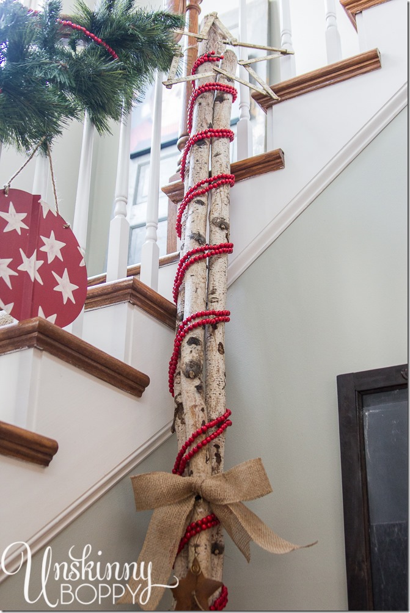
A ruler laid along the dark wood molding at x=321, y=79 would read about 1 foot.
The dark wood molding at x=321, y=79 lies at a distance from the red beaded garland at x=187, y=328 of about 2 feet.
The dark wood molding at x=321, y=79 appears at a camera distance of 7 feet.
